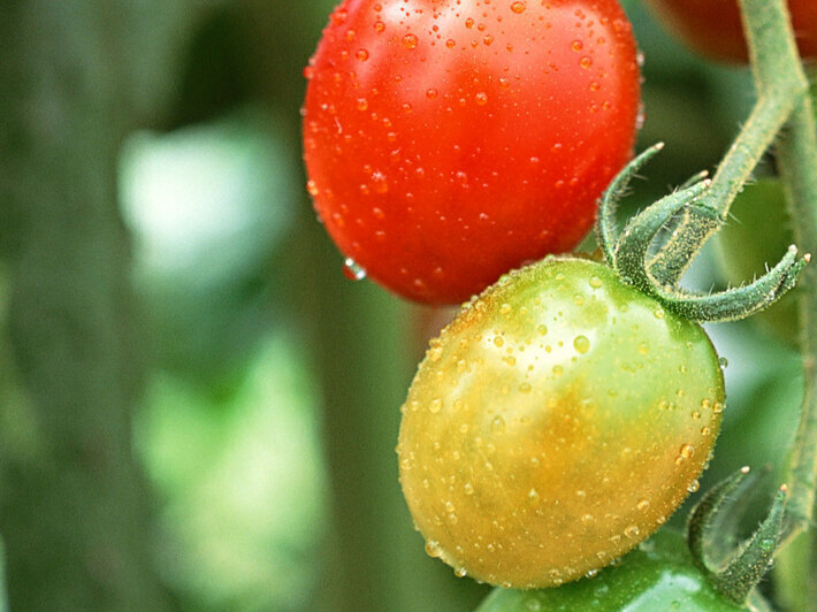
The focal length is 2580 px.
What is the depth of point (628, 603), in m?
0.230
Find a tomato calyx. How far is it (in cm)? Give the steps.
Location: (676, 250)
Opposite edges: (602, 199), (761, 307)
Size in the image = √((761 − 602)² + (307 − 199)²) = 192 px
Actual size ≈ 1.7 cm
Distance = focal length × actual size ÷ size in the image = 2580 × 1.7 ÷ 192 = 22.8 cm
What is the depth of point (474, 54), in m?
0.224
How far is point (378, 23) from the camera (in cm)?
22.8
